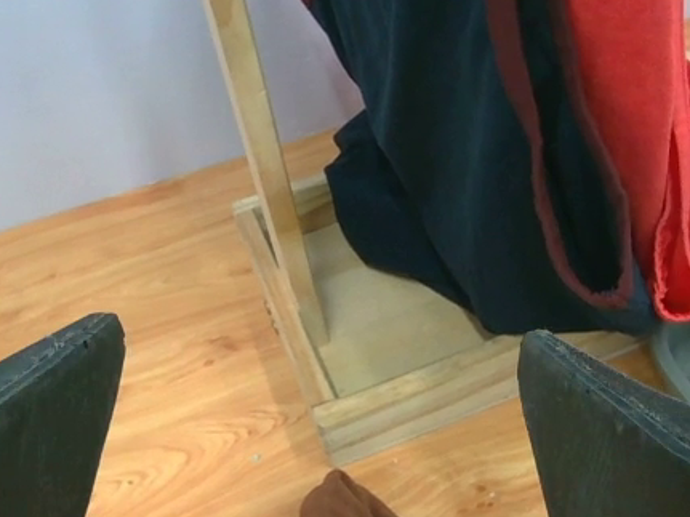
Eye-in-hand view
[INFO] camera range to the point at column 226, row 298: 577 millimeters
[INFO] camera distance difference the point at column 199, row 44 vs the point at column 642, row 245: 285 millimeters
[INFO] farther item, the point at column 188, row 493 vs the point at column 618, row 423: the point at column 188, row 493
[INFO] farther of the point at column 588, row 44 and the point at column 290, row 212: the point at column 290, row 212
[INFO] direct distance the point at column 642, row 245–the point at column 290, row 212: 200 millimeters
